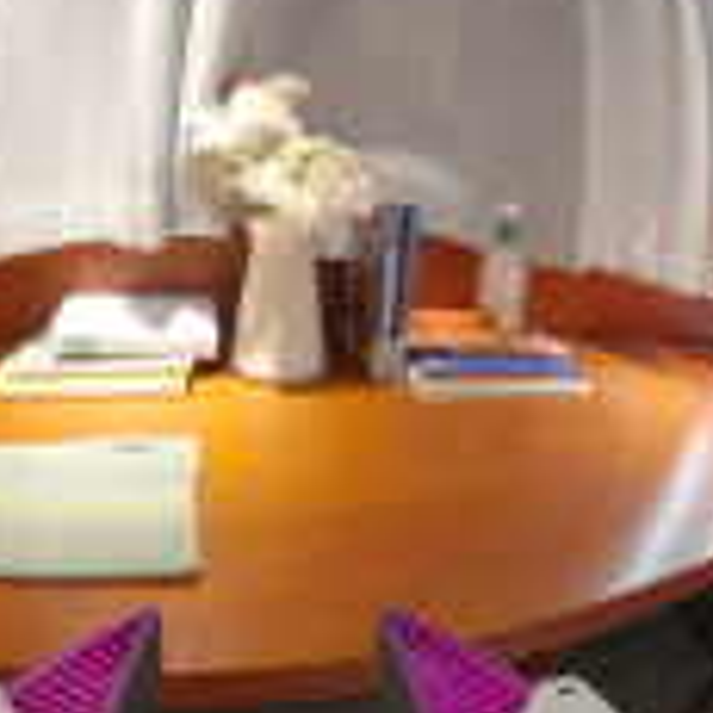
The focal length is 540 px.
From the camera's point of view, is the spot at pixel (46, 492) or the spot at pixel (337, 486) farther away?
spot at pixel (337, 486)
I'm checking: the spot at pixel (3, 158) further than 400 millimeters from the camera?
yes
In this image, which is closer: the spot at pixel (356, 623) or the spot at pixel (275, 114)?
spot at pixel (356, 623)
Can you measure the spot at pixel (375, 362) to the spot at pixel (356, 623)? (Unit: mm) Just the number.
436
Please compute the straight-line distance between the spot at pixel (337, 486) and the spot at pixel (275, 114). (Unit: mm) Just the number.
426
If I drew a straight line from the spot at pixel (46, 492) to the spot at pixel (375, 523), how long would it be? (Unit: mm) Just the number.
298
